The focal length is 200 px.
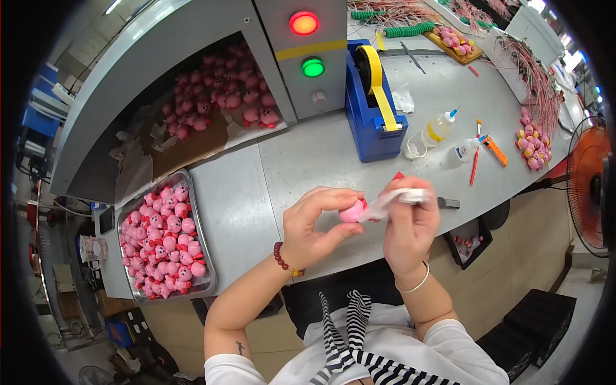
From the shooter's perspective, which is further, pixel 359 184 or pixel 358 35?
pixel 358 35

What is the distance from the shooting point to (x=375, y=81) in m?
0.228

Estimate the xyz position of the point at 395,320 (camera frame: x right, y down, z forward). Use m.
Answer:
(0.181, 0.268, 0.362)

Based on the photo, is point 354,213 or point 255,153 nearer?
point 354,213

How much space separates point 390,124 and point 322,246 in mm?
171

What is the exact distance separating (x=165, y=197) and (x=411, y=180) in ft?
1.385

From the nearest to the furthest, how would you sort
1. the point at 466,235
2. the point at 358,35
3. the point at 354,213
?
1. the point at 354,213
2. the point at 358,35
3. the point at 466,235

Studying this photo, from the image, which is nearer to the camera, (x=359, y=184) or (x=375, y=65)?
(x=375, y=65)

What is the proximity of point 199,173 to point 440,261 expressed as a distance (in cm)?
122.5

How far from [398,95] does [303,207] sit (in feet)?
1.017

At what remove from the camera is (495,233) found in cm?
84.1

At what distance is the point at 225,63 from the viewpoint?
0.340 m

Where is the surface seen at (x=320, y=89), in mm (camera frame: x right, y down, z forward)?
(9, -171, 265)

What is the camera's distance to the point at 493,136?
0.295 metres

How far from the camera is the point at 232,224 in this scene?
0.326 meters

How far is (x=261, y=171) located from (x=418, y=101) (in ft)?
1.124

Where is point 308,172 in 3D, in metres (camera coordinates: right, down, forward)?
(-0.011, -0.050, 0.328)

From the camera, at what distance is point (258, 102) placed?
0.322 metres

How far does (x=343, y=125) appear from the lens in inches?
13.02

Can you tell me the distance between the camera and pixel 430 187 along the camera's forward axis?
0.175m

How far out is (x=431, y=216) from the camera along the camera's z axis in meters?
0.178

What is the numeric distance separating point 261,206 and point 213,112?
224mm

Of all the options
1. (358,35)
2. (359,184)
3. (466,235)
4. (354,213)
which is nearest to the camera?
(354,213)
